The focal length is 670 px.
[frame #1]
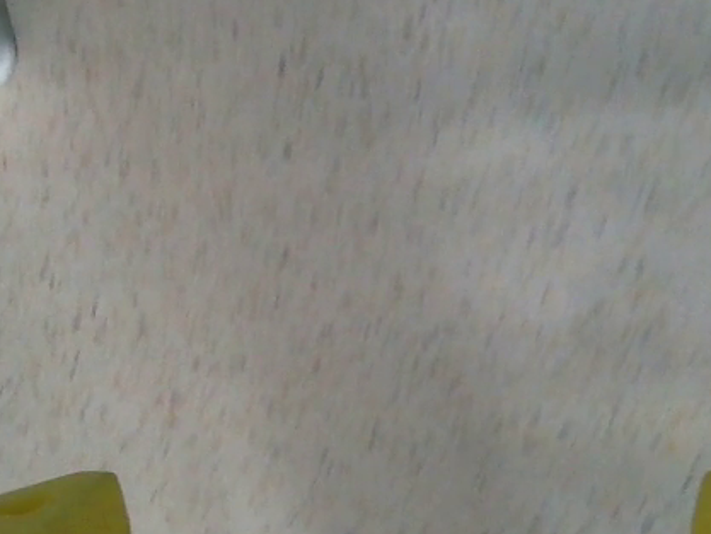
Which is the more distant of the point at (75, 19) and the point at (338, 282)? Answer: the point at (75, 19)
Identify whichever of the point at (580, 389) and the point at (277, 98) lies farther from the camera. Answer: the point at (277, 98)
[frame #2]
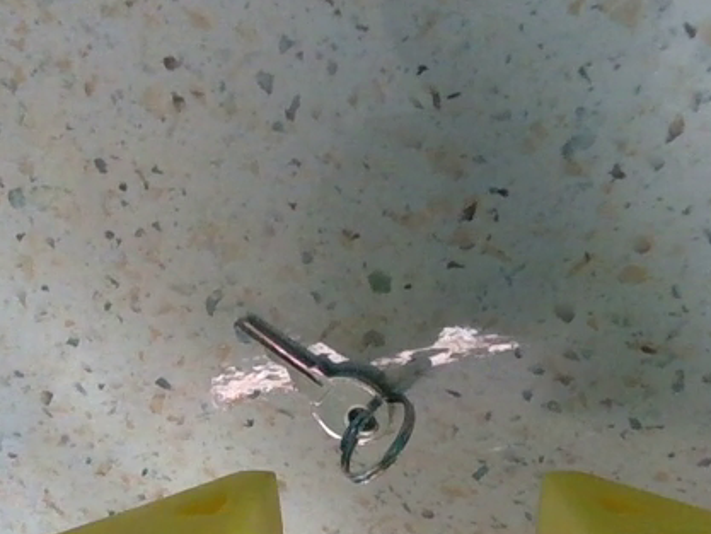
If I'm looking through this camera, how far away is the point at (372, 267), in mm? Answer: 102 millimeters
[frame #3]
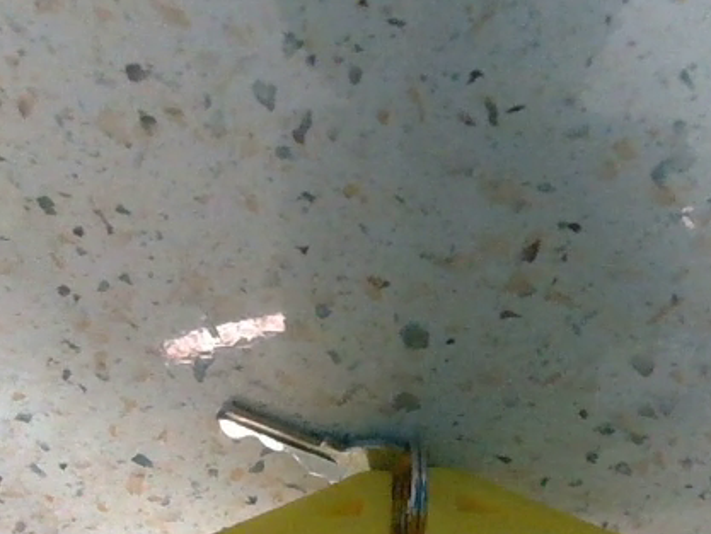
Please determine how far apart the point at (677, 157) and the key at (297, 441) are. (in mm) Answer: 61 millimeters
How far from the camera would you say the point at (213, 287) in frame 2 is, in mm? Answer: 111 millimeters
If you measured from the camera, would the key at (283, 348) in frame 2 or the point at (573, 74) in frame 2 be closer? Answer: the point at (573, 74) in frame 2
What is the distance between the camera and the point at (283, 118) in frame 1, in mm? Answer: 240 millimeters
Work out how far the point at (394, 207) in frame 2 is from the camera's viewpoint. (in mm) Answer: 97 millimeters
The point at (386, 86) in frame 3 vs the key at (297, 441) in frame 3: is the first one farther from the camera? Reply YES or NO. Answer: NO
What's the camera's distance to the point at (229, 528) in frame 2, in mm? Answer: 75 millimeters
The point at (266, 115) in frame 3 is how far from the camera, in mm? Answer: 73 millimeters
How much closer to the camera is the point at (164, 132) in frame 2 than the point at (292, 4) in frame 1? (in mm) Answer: 140 millimeters
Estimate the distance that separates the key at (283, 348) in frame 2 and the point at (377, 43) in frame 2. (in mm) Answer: 52 millimeters
